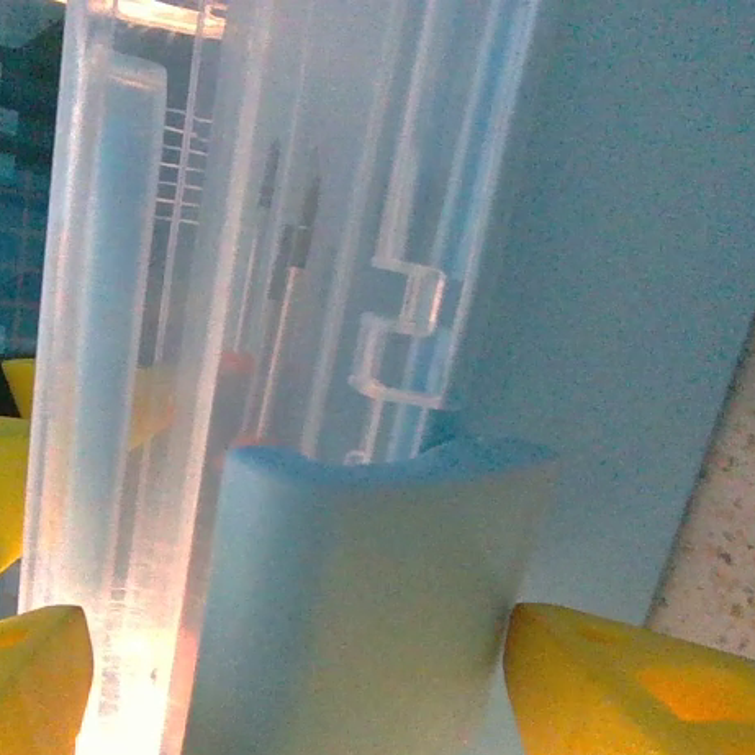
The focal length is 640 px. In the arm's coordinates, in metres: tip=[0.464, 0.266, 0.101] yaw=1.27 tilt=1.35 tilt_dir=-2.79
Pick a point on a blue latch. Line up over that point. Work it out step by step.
Blue latch: pixel (349, 623)
Spot straight below the gripper: (734, 645)
Offset right in the image ~ 0.023 m (measured in the arm's xy plane; from this camera angle, the point appears left of the landing spot)
Offset up in the image ~ 0.000 m
Image right, in the arm's axes = (cos(yaw), sin(yaw)) = (cos(1.27), sin(1.27)) = (0.296, 0.955)
Image up, in the arm's axes = (-sin(yaw), cos(yaw)) = (-0.955, 0.296)
Move = offset right * image right + offset up * image up = 0.023 * (0.296, 0.955) + 0.000 * (-0.955, 0.296) = (0.007, 0.022) m
Target = tip + move = (0.464, 0.266) + (0.007, 0.022) = (0.471, 0.288) m
Distance to move = sqrt(0.007**2 + 0.022**2) = 0.023 m
Already lined up (within 0.02 m)? 0.023 >= 0.02, so no
